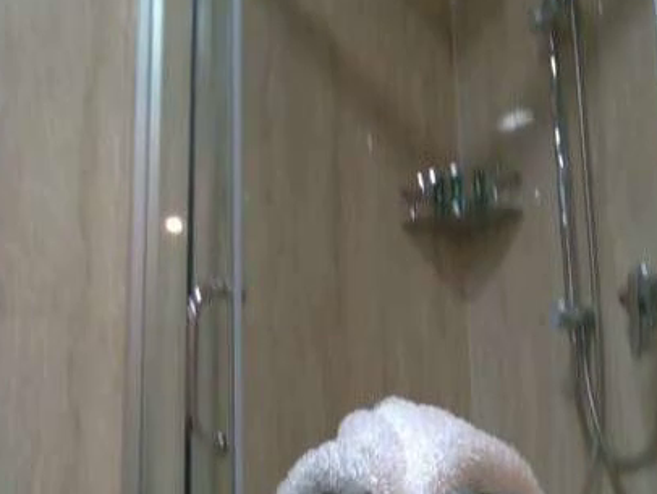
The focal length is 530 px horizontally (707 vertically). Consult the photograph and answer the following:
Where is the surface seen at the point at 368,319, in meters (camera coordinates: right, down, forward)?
(0.097, 0.130, 1.247)

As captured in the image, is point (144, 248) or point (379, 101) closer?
point (144, 248)

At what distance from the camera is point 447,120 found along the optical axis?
146.8cm

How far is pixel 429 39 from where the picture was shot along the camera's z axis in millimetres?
1495

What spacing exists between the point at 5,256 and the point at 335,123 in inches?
28.12

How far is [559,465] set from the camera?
1.069m

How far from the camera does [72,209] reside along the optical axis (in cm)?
100.2

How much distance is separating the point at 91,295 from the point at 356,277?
1.844 ft

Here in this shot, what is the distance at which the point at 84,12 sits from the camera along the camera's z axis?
108.6 cm

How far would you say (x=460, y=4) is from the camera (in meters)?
1.532

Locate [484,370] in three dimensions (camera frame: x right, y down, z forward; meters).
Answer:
(0.392, 0.230, 1.280)

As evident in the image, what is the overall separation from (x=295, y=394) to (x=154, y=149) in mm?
461

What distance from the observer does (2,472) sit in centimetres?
87.4

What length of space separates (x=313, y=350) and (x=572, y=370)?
1.837 feet

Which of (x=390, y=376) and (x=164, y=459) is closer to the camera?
(x=164, y=459)

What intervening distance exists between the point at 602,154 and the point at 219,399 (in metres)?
0.871

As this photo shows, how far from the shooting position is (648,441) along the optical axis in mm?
917

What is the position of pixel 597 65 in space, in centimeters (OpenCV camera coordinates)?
(57.0, -28.7, 109.7)

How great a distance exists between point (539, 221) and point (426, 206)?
0.278 m

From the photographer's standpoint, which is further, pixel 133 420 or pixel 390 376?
pixel 390 376

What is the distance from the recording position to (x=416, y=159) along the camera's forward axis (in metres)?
1.398
